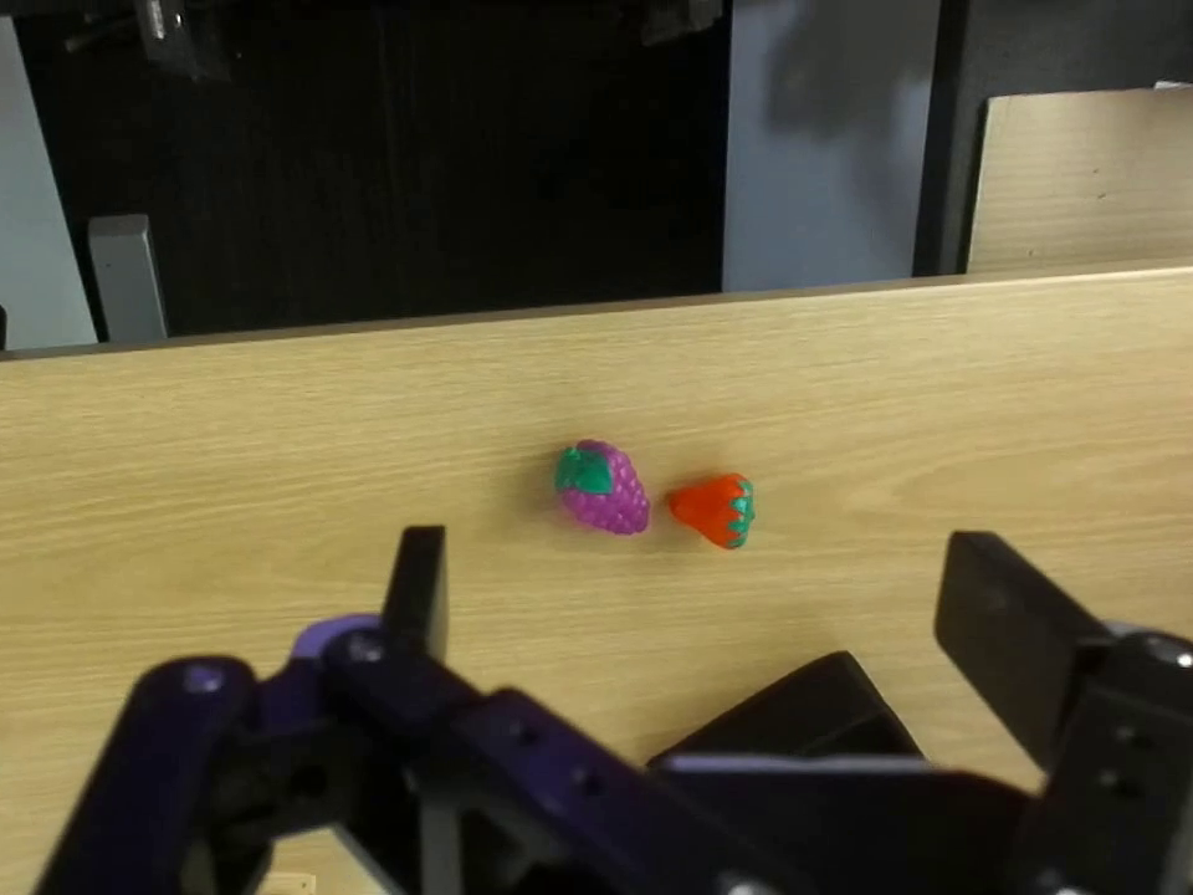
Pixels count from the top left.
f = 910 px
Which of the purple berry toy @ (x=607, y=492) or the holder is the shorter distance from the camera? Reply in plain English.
The closer one is the purple berry toy.
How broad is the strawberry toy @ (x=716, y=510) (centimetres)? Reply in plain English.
Best guess: 5.1 centimeters.
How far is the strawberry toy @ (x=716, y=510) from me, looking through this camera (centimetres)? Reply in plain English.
About 55.4 centimeters.
